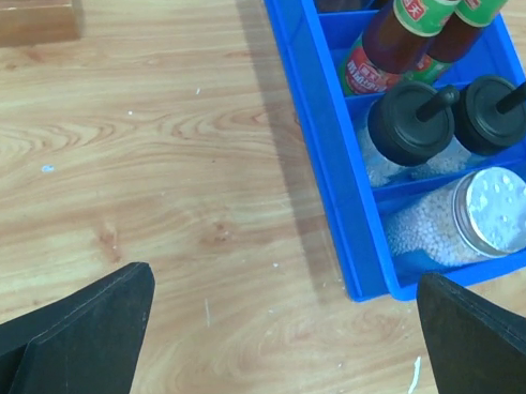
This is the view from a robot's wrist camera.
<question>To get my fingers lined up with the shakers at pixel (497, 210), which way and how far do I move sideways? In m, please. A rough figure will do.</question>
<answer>To line the gripper up with the shakers at pixel (497, 210), it needs to move 0.13 m right.</answer>
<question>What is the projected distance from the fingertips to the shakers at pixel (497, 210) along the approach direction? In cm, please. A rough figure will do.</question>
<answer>The approach-axis offset between the TCP and the shakers at pixel (497, 210) is 11 cm.</answer>
